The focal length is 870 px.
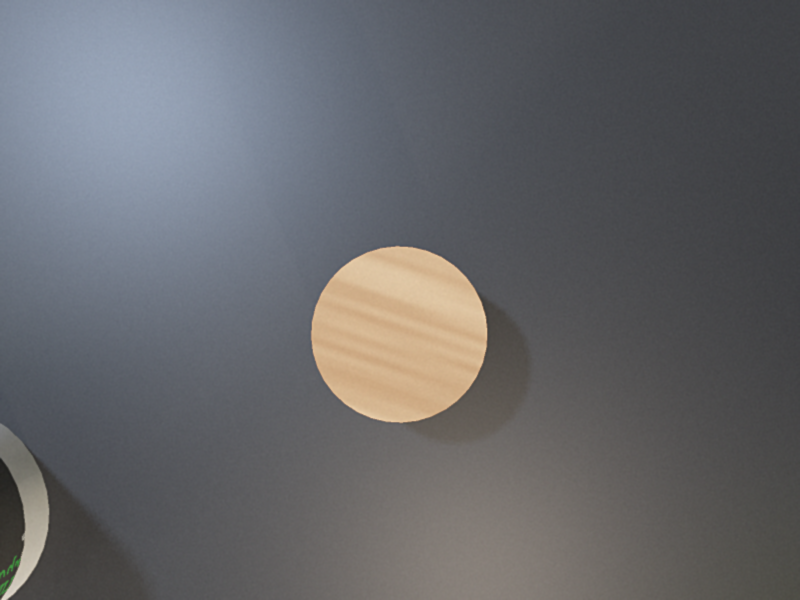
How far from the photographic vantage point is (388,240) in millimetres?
235

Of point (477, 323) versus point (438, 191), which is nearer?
point (477, 323)

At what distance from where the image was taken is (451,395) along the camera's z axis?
0.642 ft

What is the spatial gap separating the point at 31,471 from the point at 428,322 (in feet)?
0.39

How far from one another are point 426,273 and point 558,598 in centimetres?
10.3

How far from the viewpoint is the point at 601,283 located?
23.6cm

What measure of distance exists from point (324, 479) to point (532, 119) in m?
0.11

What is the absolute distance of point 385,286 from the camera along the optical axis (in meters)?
0.20

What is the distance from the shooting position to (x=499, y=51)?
23.5 centimetres

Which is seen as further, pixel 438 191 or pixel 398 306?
pixel 438 191

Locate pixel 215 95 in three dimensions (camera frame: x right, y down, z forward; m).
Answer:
(-0.050, -0.055, 0.235)

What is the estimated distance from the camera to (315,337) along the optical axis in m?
0.20

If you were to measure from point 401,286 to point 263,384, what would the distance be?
61 mm

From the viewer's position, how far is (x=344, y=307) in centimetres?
19.6

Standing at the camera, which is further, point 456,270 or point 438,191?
point 438,191

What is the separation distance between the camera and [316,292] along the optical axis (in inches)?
9.28

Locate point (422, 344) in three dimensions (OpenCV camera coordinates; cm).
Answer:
(0.5, 1.0, 19.6)

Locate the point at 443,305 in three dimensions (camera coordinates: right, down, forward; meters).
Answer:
(0.010, 0.001, 0.196)

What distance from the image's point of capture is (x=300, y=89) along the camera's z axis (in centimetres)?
23.5

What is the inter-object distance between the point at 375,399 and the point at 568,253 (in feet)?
0.24

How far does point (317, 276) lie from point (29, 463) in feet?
0.30
